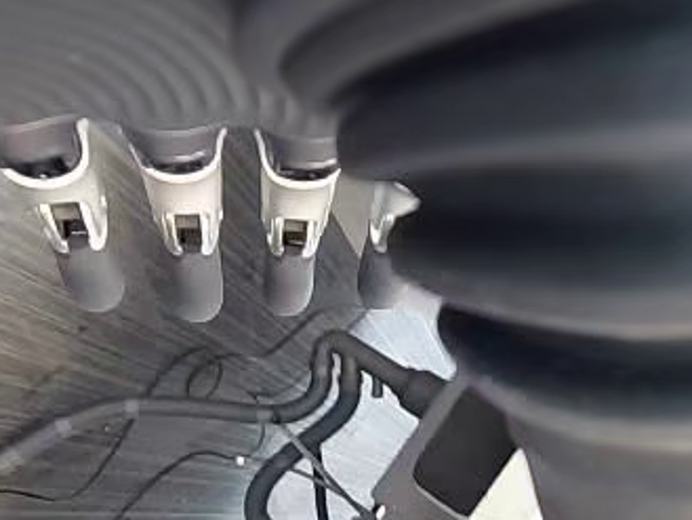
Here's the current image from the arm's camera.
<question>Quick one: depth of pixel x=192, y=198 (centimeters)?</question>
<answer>14.2 cm</answer>
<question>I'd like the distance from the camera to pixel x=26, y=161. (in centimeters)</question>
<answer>11.6 cm</answer>
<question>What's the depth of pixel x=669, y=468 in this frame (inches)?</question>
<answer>2.9 in</answer>
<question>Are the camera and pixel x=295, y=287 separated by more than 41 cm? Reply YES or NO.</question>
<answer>NO</answer>
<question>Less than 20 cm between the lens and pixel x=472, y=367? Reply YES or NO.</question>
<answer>YES</answer>
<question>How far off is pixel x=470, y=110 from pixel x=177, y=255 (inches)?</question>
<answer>5.1 in</answer>
